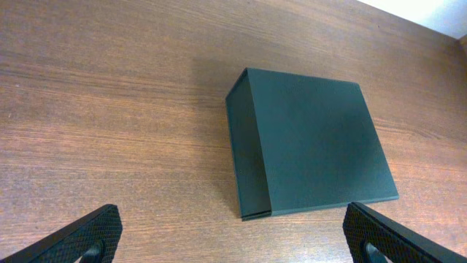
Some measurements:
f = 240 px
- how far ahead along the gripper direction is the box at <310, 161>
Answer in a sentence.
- Moving straight along its axis, the tool tip reaches the level of the box at <310, 161> after 16.8 cm.
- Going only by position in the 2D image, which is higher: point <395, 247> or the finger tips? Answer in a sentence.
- In the 2D image, the finger tips appear higher than point <395, 247>.
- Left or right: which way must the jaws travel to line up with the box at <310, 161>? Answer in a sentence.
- Relative to my fingers, the box at <310, 161> is on my right.
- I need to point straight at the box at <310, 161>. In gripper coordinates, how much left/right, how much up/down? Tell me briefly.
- The gripper should go 9.1 cm right and 8.4 cm down.
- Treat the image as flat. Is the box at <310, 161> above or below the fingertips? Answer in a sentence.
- The box at <310, 161> appears above the fingertips in the image.
